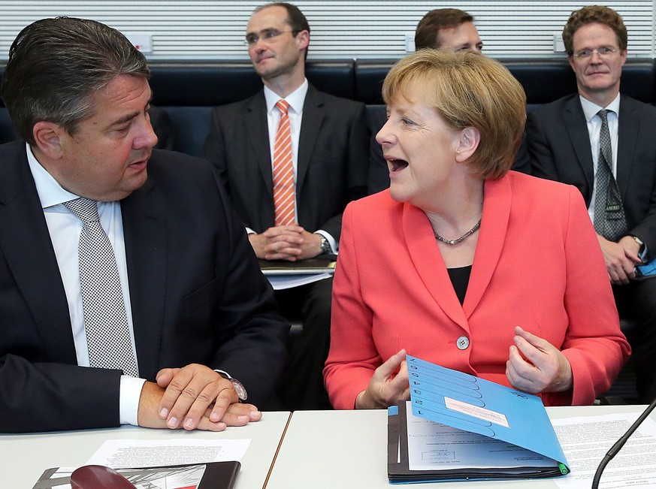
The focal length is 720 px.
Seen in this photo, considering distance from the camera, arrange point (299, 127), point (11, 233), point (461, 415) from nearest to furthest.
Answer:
point (461, 415) < point (11, 233) < point (299, 127)

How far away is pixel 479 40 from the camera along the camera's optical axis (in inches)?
130

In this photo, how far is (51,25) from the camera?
145cm

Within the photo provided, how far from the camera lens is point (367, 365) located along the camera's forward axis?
1.64m

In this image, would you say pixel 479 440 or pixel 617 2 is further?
pixel 617 2

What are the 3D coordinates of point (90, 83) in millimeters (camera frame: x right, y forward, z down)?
(-485, 1462, -330)

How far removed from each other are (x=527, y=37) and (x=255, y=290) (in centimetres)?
260

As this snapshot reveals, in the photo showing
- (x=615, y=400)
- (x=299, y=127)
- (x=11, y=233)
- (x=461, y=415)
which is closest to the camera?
(x=461, y=415)

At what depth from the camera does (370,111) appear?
10.9ft

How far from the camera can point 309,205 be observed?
3.13 metres

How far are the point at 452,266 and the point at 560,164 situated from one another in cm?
169

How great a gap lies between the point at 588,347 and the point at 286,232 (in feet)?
4.76

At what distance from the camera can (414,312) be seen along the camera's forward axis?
5.08ft

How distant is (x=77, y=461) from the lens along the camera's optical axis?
1.12 meters

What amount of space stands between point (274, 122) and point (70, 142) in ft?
5.96

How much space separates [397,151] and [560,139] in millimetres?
1734

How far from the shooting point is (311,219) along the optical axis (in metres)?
3.13

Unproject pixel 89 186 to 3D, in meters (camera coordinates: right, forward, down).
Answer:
(-0.51, 1.54, -0.12)

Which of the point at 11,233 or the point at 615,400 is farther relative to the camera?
the point at 615,400

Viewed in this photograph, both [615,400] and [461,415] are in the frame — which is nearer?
[461,415]

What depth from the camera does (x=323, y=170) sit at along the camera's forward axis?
10.3 ft

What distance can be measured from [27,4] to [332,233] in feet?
7.01

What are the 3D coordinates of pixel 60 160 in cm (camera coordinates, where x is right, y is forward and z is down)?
(-57, 153, -18)
